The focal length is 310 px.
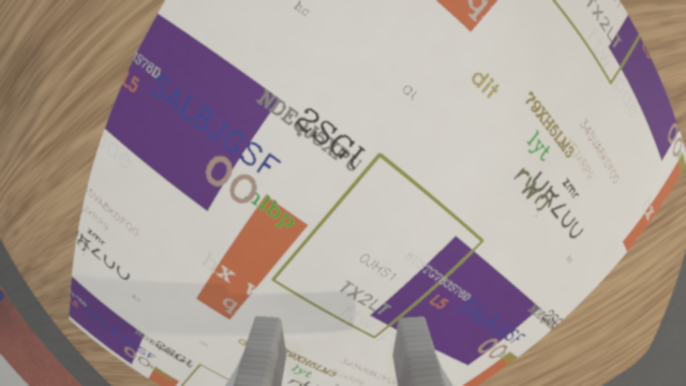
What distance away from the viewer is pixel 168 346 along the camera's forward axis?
126 millimetres

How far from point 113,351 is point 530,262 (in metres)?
0.227

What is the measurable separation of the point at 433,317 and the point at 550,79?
98 millimetres

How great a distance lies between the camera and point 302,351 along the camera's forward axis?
0.121m

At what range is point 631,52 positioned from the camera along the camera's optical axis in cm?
7.1

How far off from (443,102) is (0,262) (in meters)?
0.293

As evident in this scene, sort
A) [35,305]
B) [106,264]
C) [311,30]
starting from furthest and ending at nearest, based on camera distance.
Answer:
[35,305], [106,264], [311,30]

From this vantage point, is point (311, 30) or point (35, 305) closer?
point (311, 30)

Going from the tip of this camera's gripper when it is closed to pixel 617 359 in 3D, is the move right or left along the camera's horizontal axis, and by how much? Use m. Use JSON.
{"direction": "right", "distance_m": 0.207}

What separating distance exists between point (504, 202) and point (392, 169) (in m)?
0.041

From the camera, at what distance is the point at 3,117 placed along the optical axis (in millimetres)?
82

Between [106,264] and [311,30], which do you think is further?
[106,264]

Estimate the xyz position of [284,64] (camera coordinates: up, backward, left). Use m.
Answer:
(0.036, -0.080, 0.016)

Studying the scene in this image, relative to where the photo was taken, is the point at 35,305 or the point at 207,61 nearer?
the point at 207,61

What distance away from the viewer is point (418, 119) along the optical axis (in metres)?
0.085

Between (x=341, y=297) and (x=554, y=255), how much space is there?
0.287 feet

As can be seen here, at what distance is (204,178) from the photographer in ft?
0.304

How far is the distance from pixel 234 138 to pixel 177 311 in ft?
0.276

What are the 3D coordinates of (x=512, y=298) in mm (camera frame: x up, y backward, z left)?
(-44, -110, -71)

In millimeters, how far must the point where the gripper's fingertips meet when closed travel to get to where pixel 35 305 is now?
224

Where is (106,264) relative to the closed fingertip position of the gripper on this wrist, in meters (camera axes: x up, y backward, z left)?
(0.016, -0.013, 0.106)

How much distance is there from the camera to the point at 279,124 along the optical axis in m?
0.086

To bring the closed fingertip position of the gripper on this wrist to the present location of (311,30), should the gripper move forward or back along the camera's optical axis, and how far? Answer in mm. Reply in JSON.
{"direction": "back", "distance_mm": 18}

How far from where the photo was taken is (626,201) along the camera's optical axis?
0.307 feet

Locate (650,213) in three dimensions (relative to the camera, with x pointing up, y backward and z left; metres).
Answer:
(-0.010, -0.096, -0.148)

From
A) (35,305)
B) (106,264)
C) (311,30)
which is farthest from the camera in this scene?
(35,305)

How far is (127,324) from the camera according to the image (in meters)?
0.122
